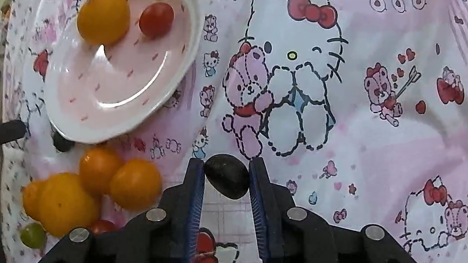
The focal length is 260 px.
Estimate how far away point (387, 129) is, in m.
0.162
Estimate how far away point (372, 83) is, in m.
0.177
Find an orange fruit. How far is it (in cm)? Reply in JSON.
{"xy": [102, 16], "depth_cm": 23.4}
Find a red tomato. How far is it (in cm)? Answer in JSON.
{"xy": [155, 21], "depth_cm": 23.7}
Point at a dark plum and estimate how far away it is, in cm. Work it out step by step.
Location: (226, 174)
Endpoints: (212, 156), (244, 194)
Size in pixels = √((244 − 212)² + (194 − 156)²) = 50 px
Real size ≈ 2.5 cm
Depth = focal length × real size / size in pixels = 260 × 2.5 / 50 = 13.0 cm
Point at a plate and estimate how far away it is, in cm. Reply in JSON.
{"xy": [169, 89], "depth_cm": 19.4}
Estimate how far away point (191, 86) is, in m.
0.219
